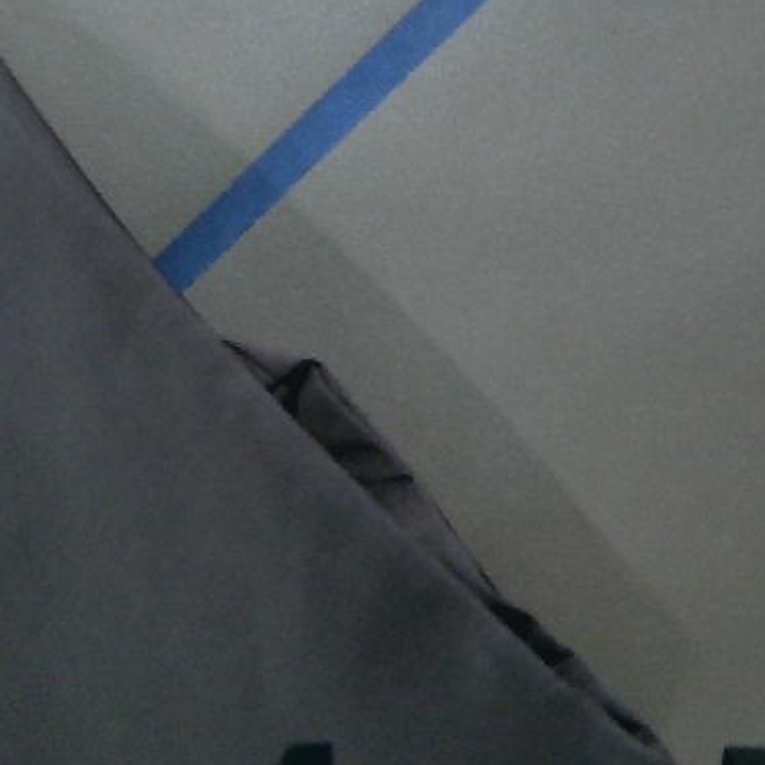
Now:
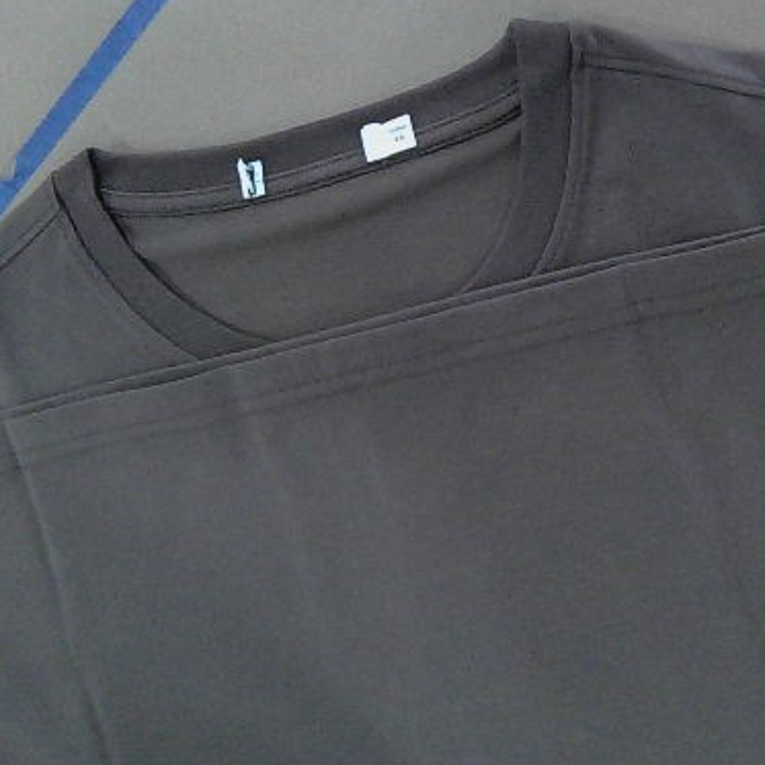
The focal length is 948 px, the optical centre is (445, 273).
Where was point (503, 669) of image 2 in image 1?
out of view
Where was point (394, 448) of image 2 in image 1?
out of view
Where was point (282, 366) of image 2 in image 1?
out of view
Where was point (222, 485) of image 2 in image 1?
out of view
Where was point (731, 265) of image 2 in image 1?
out of view
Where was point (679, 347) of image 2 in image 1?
out of view
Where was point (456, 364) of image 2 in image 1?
out of view
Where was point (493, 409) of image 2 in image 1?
out of view
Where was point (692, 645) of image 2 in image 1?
out of view
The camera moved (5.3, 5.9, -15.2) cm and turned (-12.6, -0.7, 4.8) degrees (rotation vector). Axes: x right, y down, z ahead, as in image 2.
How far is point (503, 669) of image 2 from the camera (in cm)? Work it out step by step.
Same point in image 1: out of view, so can't triangulate
Estimated depth ~ 35.2 cm
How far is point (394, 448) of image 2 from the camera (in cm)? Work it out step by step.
Same point in image 1: out of view, so can't triangulate
Estimated depth ~ 35.0 cm
